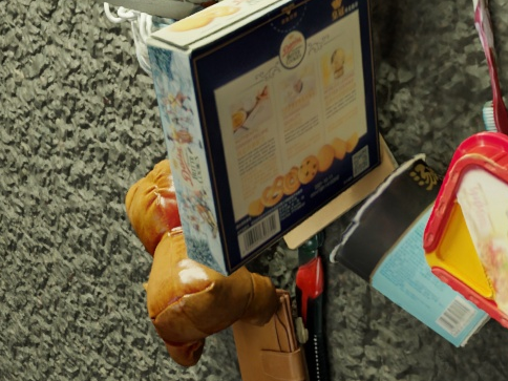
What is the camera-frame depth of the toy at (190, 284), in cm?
89.5
